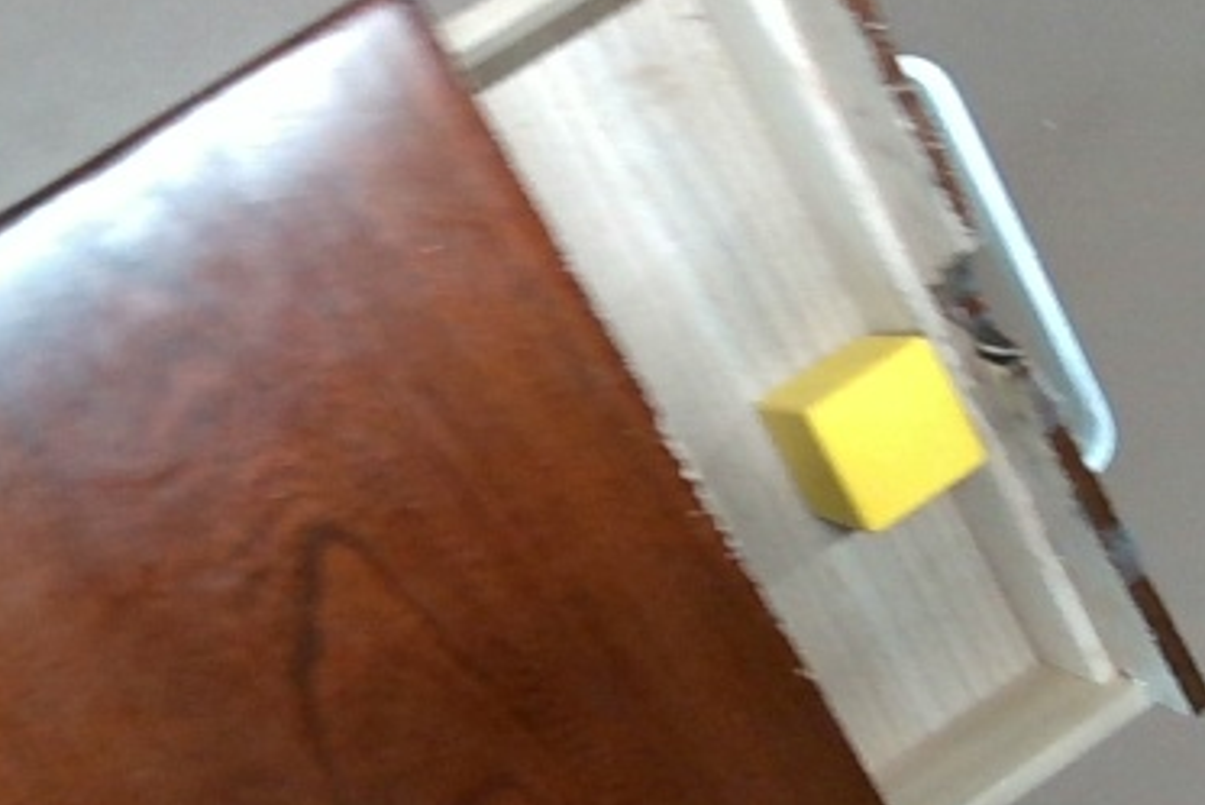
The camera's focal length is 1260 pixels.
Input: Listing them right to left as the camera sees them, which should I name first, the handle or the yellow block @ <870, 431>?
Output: The handle
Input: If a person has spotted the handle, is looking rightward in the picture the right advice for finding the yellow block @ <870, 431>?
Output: No
